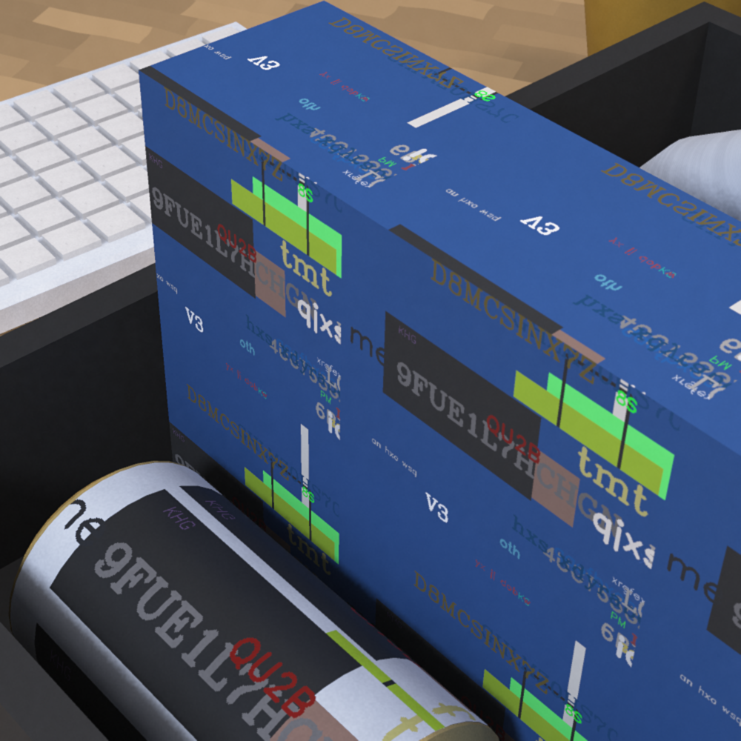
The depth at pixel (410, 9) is 74 cm.
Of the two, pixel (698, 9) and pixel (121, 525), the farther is pixel (698, 9).
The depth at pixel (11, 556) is 45 cm.
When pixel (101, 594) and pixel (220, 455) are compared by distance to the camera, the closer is pixel (101, 594).
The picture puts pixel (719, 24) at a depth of 57 cm.
